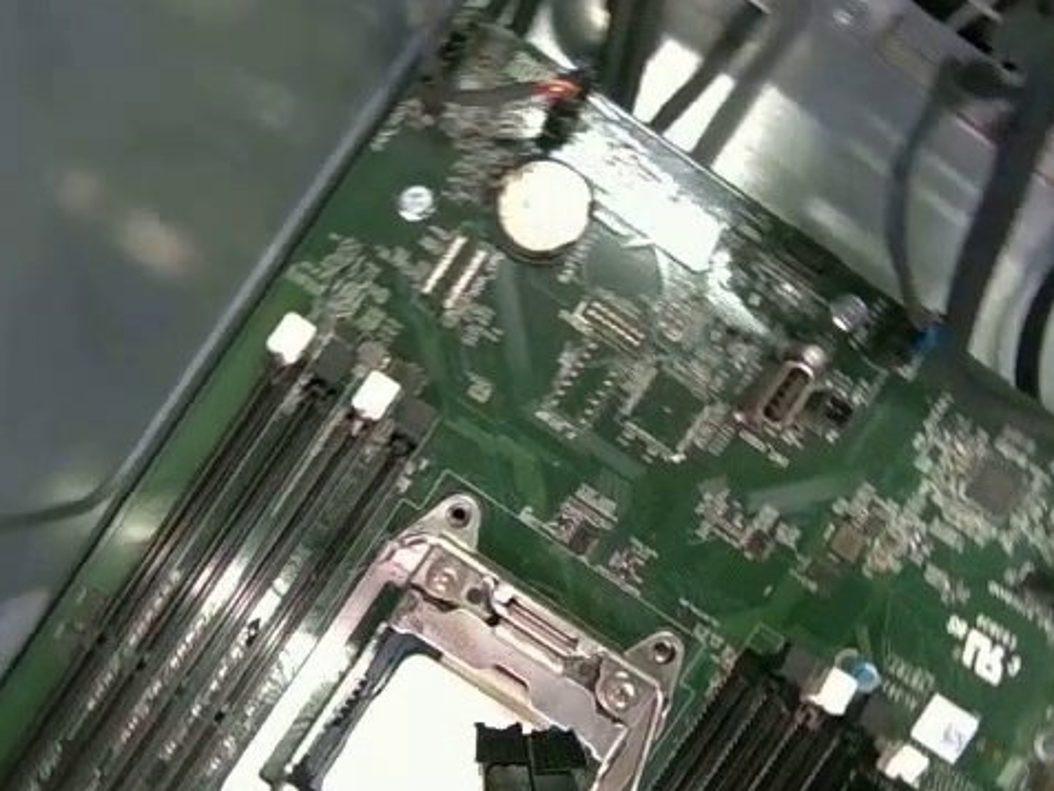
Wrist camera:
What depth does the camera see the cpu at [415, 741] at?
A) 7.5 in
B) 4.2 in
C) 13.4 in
A

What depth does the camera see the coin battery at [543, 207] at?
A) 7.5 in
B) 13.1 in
A

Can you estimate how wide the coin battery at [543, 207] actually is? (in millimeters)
20 mm

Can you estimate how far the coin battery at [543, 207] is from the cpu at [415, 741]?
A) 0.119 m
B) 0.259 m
A

